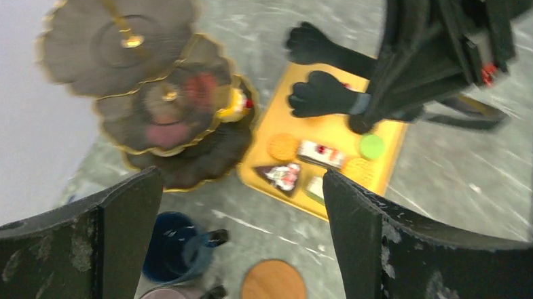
Operator: my fingertips and the navy mug: how far apart (m)?
Robot: That's about 0.352 m.
Operator: my fingertips and the yellow tray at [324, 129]: how far apart (m)?
Robot: That's about 0.373 m.
